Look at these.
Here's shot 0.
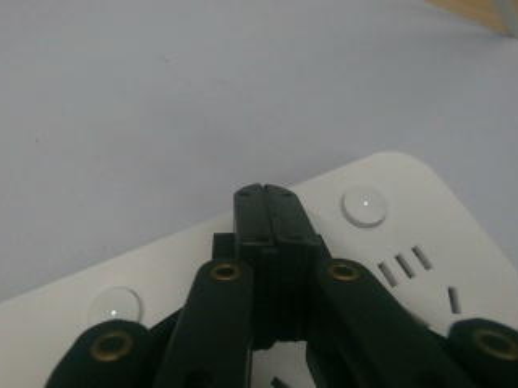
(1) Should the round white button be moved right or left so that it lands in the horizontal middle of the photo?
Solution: left
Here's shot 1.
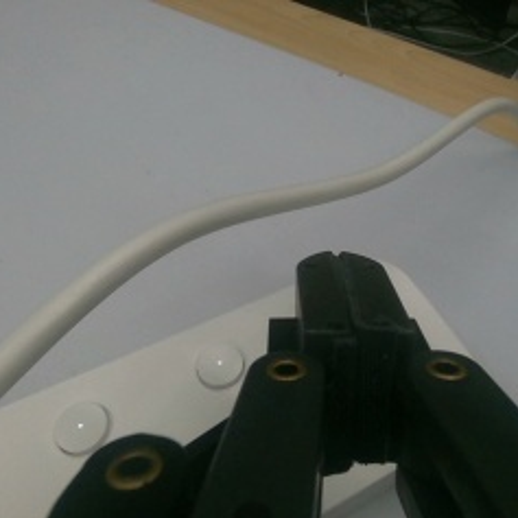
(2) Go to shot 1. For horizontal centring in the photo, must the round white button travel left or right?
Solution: right
